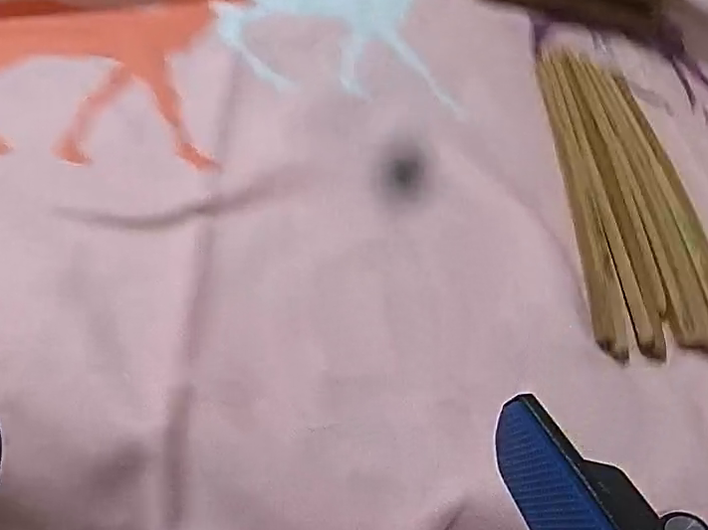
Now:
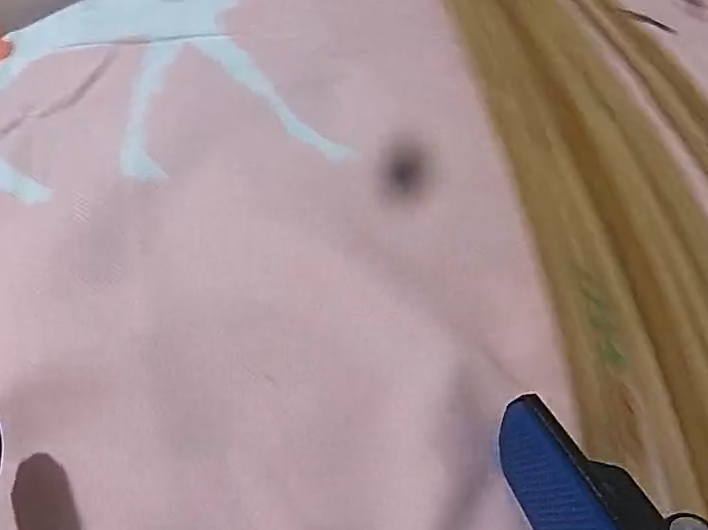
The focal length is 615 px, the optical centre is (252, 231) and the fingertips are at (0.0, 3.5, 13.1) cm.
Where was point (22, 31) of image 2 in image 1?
out of view
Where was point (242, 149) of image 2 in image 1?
[412, 98]
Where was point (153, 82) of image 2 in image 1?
[356, 48]
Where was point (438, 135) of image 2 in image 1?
[520, 123]
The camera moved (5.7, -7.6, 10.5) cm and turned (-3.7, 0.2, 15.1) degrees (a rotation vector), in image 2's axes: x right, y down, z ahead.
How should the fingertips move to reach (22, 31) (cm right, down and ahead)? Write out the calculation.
In image 1: out of view, so can't triangulate
Depth by eye ≈ 23.1 cm
Right of the camera ≈ -9.5 cm
Down from the camera ≈ -8.3 cm
Offset = (right, down, depth) − fingertips = (-9.5, -8.3, 23.1) − (0.0, 3.5, 13.1) = (-9.5, -11.8, 10.0) cm
Would closing now pinch that exact spot? no
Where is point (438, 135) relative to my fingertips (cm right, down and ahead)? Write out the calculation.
In image 1: (520, 123)
Lens distortion: too large to triangulate
Depth by eye ≈ 16.8 cm
Right of the camera ≈ 5.3 cm
Down from the camera ≈ -2.7 cm
Offset = (right, down, depth) − fingertips = (5.3, -2.7, 16.8) − (0.0, 3.5, 13.1) = (5.3, -6.2, 3.7) cm
Would closing now pinch that exact spot? no
